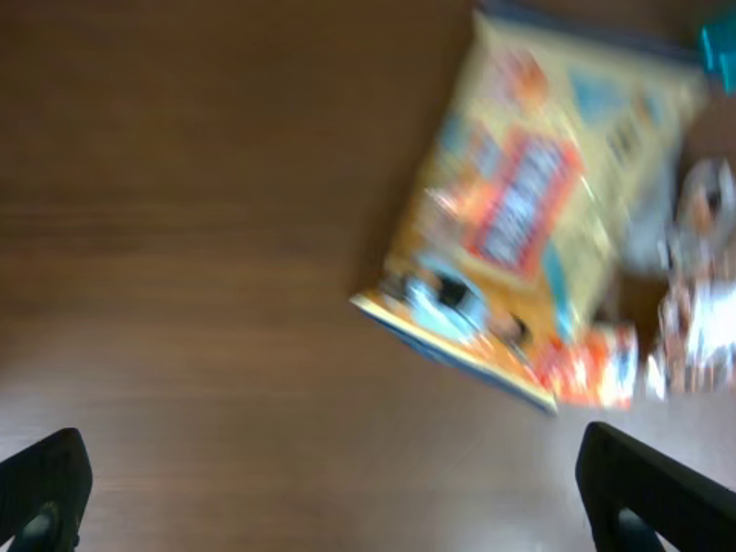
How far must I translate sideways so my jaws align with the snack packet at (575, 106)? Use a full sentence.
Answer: To be in line with the snack packet at (575, 106), the fingertips should slide 144 mm to the right.
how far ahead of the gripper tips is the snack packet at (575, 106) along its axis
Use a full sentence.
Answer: Counting only the direction the gripper points, the snack packet at (575, 106) is ahead of the jaw tips by 242 mm.
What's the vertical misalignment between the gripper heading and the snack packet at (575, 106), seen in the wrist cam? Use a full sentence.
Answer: In the gripper frame, the vertical correction needed to align with the snack packet at (575, 106) is 33 mm up.
